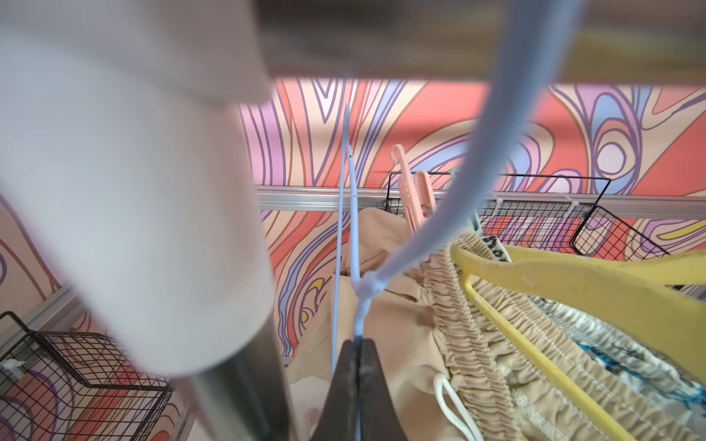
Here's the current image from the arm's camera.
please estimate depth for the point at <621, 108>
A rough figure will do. Around 39 centimetres.
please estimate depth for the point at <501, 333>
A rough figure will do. Around 15 centimetres.
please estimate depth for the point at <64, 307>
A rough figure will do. Around 32 centimetres.
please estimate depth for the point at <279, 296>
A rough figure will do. Around 57 centimetres.
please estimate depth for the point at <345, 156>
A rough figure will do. Around 42 centimetres.
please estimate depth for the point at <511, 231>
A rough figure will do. Around 50 centimetres.
